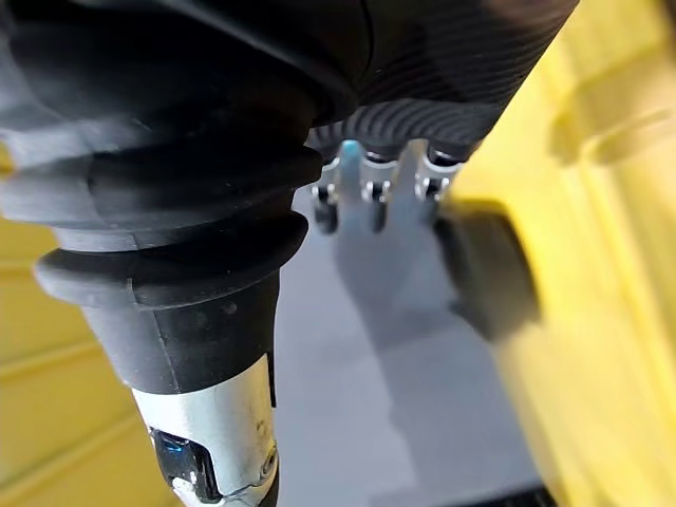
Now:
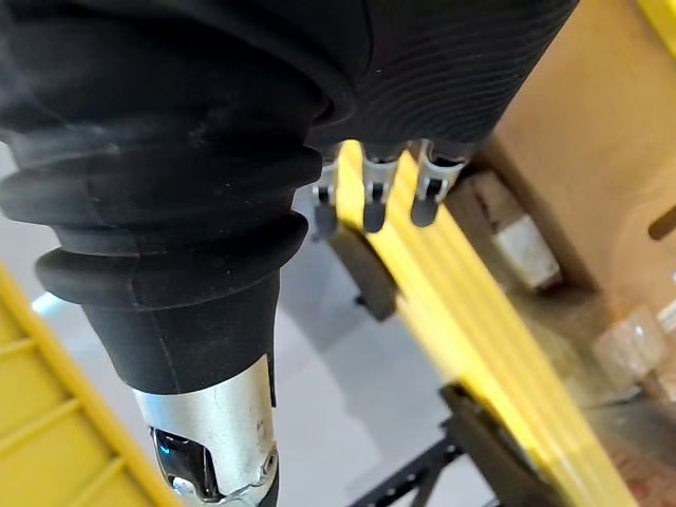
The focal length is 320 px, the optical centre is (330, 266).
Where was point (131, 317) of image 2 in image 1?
on the gripper
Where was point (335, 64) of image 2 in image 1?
on the gripper
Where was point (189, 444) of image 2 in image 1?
on the gripper
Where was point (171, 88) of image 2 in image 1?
on the gripper
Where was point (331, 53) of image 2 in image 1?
on the gripper
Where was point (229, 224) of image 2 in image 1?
on the gripper
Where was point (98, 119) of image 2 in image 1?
on the gripper
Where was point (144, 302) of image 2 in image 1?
on the gripper
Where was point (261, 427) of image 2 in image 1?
on the gripper
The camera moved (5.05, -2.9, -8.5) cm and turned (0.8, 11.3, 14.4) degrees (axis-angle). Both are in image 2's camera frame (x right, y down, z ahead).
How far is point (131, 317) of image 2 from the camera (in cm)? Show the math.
Same point in image 1: it moves with the camera, so can't triangulate
Depth ≈ 6.2 cm
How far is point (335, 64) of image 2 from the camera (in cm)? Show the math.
Same point in image 1: it moves with the camera, so can't triangulate
Depth ≈ 5.8 cm
